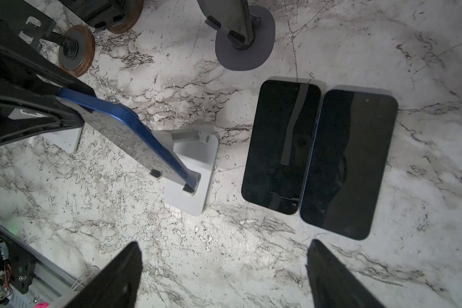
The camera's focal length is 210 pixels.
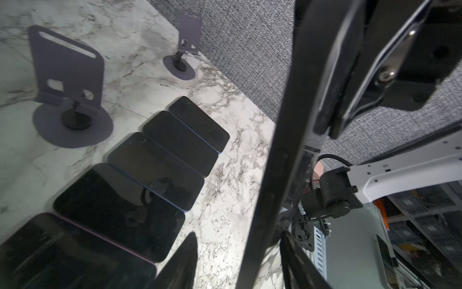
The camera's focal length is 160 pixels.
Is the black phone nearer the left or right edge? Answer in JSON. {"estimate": "left"}
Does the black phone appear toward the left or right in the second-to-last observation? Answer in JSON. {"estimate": "right"}
